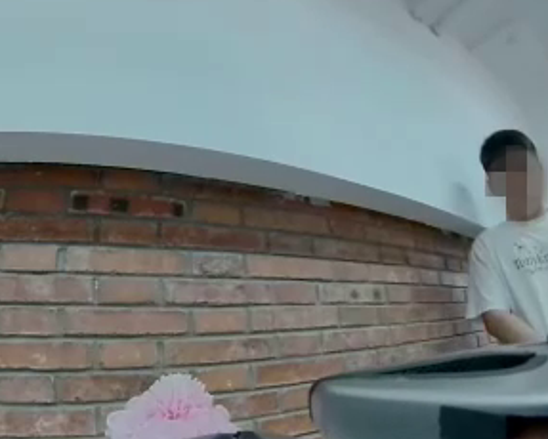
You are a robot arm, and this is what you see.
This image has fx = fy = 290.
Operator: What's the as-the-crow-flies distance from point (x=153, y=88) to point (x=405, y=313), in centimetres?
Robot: Straight line: 83.8 centimetres.
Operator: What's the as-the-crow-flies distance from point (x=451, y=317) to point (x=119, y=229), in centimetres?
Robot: Straight line: 105.8 centimetres.
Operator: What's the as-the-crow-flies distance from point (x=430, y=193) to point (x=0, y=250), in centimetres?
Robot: Straight line: 101.5 centimetres.
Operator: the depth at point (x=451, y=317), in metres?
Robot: Maybe 0.912 metres.
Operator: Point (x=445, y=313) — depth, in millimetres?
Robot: Around 900 millimetres.
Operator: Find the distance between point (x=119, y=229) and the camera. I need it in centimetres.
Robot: The depth is 51.0 centimetres.
